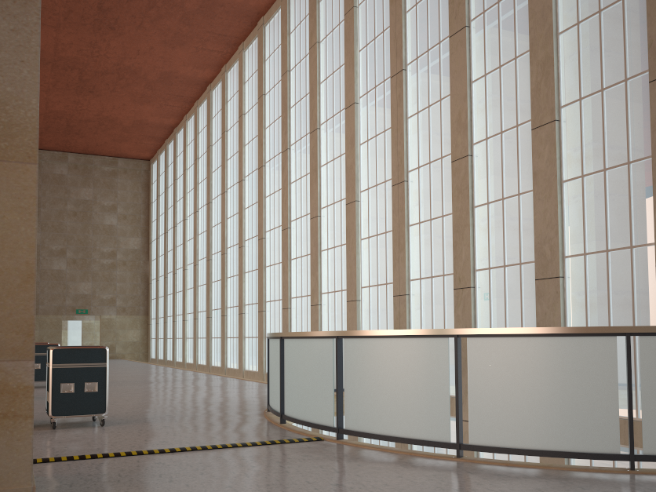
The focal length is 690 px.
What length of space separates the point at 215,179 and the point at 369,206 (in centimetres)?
2049

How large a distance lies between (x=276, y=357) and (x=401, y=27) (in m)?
12.8

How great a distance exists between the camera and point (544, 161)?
51.8ft

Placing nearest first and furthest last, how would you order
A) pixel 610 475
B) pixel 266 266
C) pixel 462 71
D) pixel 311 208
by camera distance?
pixel 610 475, pixel 462 71, pixel 311 208, pixel 266 266

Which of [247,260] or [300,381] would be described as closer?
[300,381]

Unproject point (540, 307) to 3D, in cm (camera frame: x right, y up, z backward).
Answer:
(482, -139, -1557)

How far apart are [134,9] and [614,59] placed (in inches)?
1028

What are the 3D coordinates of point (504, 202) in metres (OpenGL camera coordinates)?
(4.39, 1.08, -17.20)

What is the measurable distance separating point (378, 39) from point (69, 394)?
16.0 meters

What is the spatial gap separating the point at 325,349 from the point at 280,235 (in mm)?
20469

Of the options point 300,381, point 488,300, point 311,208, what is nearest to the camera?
point 300,381

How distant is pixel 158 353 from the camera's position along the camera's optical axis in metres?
56.5

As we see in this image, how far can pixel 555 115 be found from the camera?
15.5 meters

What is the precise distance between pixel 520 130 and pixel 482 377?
930 centimetres

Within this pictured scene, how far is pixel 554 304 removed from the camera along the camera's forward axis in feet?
49.7

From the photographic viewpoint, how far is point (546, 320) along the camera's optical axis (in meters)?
15.4

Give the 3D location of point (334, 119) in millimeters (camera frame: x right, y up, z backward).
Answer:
(263, 4784, -26842)

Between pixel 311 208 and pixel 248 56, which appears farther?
pixel 248 56

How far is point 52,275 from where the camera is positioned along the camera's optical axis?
57.9 metres

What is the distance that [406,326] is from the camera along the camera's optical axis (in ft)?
68.5

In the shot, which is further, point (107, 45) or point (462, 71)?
point (107, 45)

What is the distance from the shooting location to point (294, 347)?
495 inches

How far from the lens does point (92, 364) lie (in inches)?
522
